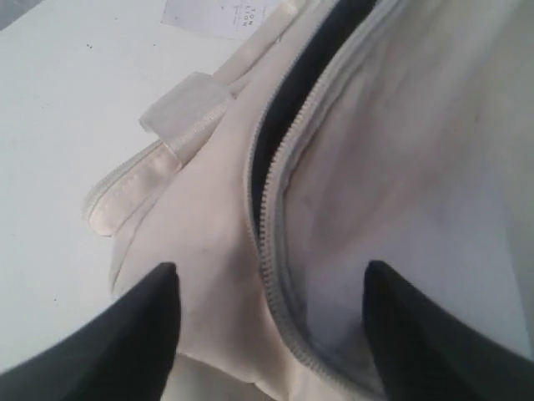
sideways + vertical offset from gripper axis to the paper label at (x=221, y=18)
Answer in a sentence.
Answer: Along its own axes, the gripper should go toward the paper label at (x=221, y=18) by 0.04 m to the left and 0.08 m up.
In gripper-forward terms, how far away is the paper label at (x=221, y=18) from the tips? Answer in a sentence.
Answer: Moving straight along its axis, the tool tip reaches the level of the paper label at (x=221, y=18) after 0.33 m.
